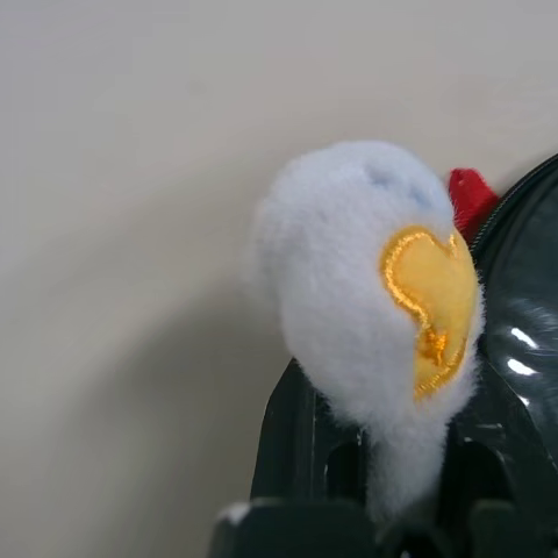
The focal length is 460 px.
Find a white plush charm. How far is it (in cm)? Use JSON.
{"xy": [367, 315], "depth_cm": 5.8}
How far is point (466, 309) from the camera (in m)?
0.067
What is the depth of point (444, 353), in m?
0.064
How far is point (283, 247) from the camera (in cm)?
6.4
